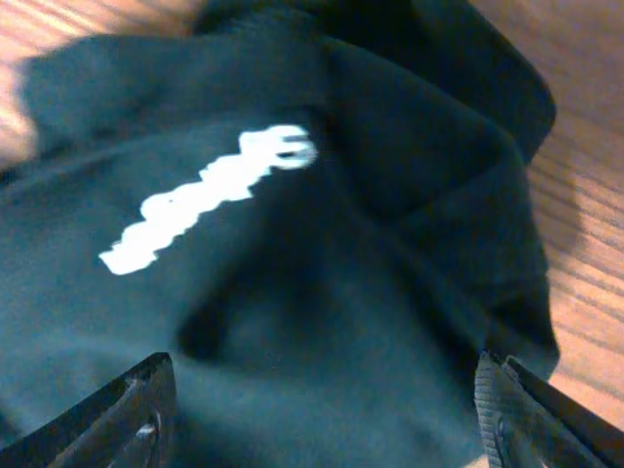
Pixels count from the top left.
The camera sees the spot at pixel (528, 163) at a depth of 13.9 cm.
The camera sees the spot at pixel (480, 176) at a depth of 13.7 cm.
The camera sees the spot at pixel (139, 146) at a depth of 14.2 cm.
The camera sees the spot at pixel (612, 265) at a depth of 14.3 cm.
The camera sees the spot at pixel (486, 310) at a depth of 14.5 cm.
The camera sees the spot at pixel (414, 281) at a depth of 14.0 cm.
